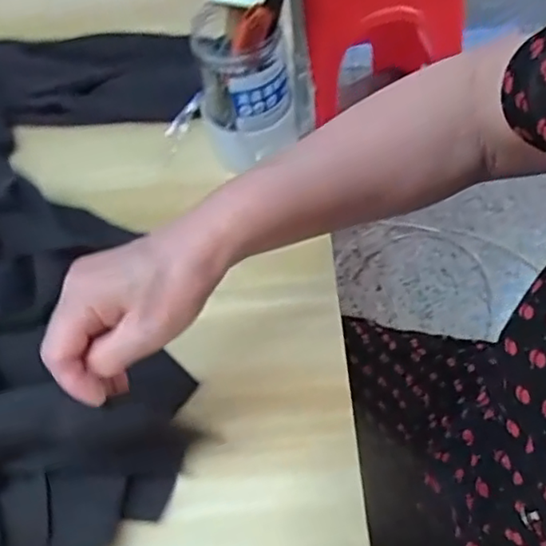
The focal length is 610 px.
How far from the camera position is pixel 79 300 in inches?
12.37

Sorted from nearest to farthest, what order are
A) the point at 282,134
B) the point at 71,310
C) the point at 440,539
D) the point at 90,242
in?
1. the point at 71,310
2. the point at 440,539
3. the point at 90,242
4. the point at 282,134

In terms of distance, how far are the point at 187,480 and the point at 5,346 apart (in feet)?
0.524

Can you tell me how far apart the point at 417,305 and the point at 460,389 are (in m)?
0.822

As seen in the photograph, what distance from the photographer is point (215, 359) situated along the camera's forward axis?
474mm

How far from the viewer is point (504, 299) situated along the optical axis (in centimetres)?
135.9

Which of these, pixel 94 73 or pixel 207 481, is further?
pixel 94 73

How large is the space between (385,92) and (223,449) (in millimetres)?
259

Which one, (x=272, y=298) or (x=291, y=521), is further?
(x=272, y=298)

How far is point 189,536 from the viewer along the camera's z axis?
15.43 inches

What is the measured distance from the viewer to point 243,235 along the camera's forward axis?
13.18 inches

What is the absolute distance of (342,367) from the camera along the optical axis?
46.3cm

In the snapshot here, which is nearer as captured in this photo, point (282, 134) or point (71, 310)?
point (71, 310)

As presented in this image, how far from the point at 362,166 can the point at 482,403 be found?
0.623 ft

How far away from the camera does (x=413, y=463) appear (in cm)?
56.0

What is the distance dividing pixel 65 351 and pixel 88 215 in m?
0.239

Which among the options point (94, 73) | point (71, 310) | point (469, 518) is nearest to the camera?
point (71, 310)

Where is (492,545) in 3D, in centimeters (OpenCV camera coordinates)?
(13.1, 16.2, 33.7)

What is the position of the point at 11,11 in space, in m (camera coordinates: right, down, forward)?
(-0.306, -0.298, 0.791)

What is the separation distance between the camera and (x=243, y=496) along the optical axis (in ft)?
1.338

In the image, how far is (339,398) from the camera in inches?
17.59

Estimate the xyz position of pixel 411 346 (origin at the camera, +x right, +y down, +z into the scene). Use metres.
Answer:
(0.142, 0.078, 0.617)

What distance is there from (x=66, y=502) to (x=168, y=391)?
0.351 feet
